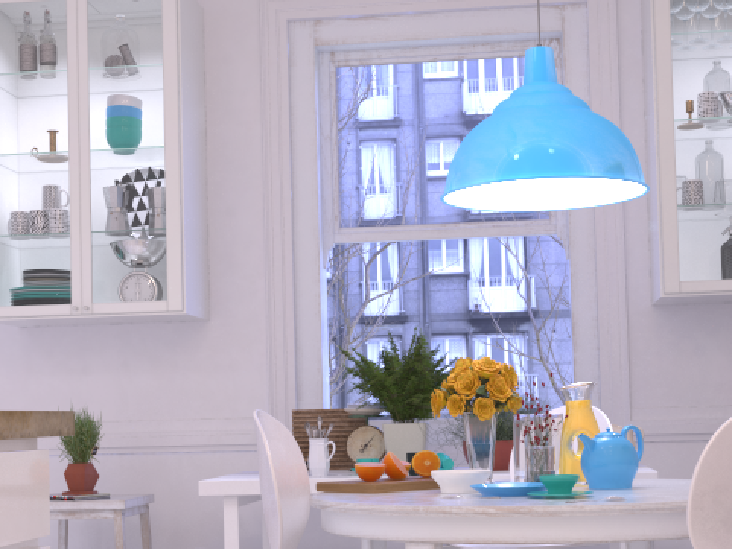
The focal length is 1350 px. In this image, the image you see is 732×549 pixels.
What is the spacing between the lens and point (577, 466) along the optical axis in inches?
135

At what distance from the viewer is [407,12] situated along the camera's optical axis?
18.5ft

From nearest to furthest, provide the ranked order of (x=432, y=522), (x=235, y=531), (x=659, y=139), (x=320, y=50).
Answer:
(x=432, y=522) < (x=235, y=531) < (x=659, y=139) < (x=320, y=50)

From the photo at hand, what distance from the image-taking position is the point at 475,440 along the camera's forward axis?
350 cm

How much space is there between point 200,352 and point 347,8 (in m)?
1.54

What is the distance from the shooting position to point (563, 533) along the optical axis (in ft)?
8.91

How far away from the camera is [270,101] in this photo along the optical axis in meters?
5.64

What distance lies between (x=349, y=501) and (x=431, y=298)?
5.84 metres

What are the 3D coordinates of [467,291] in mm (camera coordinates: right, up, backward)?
(665, -112, -8818)

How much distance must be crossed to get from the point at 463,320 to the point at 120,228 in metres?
3.91

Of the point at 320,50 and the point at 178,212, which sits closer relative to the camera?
the point at 178,212

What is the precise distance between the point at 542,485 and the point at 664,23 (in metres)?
2.58

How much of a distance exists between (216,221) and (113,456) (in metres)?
1.07

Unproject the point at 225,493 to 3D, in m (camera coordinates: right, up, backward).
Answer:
(-0.47, -0.73, -4.48)

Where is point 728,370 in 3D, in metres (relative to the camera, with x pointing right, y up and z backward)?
(1.43, -0.38, -5.31)

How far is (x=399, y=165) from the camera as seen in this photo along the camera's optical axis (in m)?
5.70

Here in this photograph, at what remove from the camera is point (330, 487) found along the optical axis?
11.2 ft

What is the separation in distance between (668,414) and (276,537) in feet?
8.64

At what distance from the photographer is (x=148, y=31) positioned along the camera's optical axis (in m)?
5.32

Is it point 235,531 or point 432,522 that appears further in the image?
point 235,531

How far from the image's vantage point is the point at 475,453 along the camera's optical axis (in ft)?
11.5

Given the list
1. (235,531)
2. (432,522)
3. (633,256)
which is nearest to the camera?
(432,522)

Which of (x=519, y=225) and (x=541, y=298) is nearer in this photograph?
(x=519, y=225)
